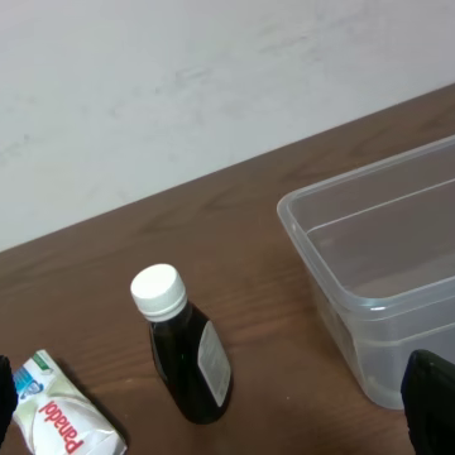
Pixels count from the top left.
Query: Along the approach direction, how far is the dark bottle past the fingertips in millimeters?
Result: 120
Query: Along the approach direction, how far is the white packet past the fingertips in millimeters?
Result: 116
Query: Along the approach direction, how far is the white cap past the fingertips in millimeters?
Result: 128
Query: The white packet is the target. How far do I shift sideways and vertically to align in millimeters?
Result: left: 89 and down: 168
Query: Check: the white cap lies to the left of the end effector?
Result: Yes.
